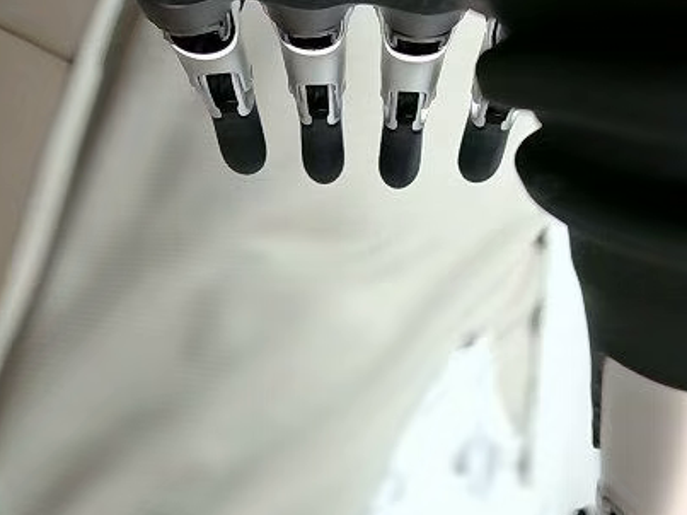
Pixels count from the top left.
**Question:** In this picture, how far from the camera is the spot at column 4, row 2? Give it in centimetres.
**Answer:** 38 cm

**Question:** i need the depth for the spot at column 282, row 183
Give it in centimetres.
**Answer:** 35 cm

**Question:** Is the spot at column 352, row 307 at a shallower depth than the spot at column 404, row 162?
**Answer:** no

**Question:** Need depth of the spot at column 333, row 376 from the camera. Give it in centimetres.
**Answer:** 34 cm

**Question:** Distance, the spot at column 352, row 307 to the spot at column 74, row 277? Give it in centimetres.
**Answer:** 18 cm

